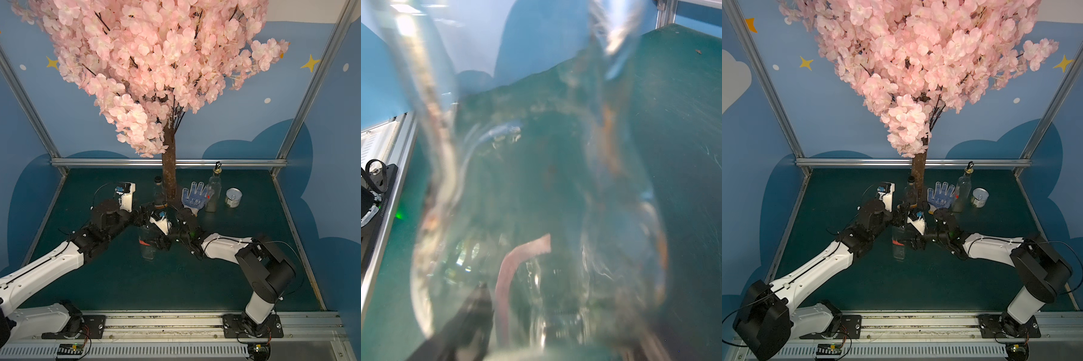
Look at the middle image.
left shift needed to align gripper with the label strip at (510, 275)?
Yes

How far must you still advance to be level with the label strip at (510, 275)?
94 mm

